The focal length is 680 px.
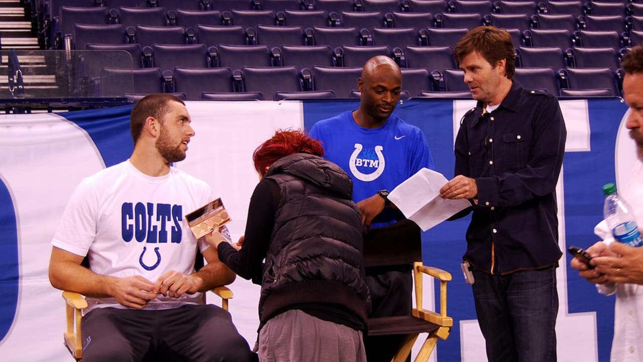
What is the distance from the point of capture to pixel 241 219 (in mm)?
3812

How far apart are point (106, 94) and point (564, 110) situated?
2882 millimetres

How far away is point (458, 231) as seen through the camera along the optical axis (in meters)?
4.00

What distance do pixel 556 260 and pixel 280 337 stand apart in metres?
1.06

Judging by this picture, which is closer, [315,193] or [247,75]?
[315,193]

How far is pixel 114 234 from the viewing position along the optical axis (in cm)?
274

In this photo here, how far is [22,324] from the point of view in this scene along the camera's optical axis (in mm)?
3535

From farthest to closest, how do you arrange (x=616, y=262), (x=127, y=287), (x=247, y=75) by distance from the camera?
(x=247, y=75), (x=127, y=287), (x=616, y=262)

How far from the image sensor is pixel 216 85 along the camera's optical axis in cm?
567

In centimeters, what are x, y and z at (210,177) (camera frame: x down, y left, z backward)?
(-2, 61, -378)

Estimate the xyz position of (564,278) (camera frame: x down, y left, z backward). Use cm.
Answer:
(58, -144, -404)

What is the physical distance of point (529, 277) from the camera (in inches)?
96.9

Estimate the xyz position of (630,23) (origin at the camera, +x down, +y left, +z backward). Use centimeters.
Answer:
(-195, -383, -844)

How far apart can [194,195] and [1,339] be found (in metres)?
1.46

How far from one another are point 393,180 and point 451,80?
3615mm

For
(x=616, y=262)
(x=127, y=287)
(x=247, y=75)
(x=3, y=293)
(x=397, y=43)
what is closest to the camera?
(x=616, y=262)

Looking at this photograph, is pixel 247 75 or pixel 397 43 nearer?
pixel 247 75

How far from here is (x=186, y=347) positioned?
104 inches

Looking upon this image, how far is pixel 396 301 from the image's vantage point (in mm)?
2795

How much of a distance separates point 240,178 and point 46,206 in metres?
1.04

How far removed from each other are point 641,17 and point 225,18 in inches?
209

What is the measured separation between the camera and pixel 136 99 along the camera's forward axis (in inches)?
187

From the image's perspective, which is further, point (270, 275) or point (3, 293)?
point (3, 293)
